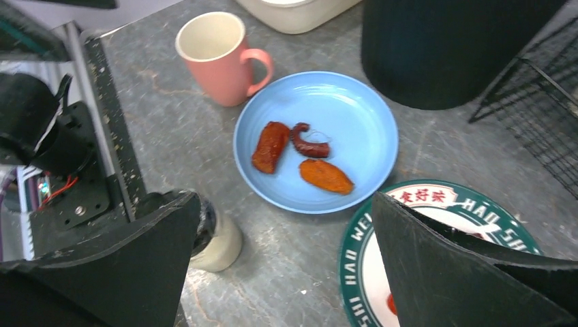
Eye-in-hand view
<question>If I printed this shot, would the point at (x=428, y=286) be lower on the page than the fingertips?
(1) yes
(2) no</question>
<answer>(1) yes</answer>
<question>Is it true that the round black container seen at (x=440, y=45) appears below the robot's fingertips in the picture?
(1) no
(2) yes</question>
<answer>(1) no</answer>
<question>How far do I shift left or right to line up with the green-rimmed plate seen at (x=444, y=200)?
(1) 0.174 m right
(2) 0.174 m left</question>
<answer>(1) 0.174 m right</answer>
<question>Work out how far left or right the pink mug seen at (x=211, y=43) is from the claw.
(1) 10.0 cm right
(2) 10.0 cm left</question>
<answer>(2) 10.0 cm left</answer>
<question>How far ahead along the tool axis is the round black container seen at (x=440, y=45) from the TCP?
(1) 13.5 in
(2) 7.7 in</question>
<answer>(2) 7.7 in</answer>
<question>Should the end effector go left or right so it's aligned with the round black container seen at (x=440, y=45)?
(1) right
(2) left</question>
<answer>(1) right</answer>
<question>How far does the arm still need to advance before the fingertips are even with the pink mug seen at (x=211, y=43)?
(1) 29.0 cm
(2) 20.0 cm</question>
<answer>(1) 29.0 cm</answer>
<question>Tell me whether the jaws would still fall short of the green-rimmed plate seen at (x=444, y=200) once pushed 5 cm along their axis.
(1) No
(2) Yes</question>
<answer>(2) Yes</answer>
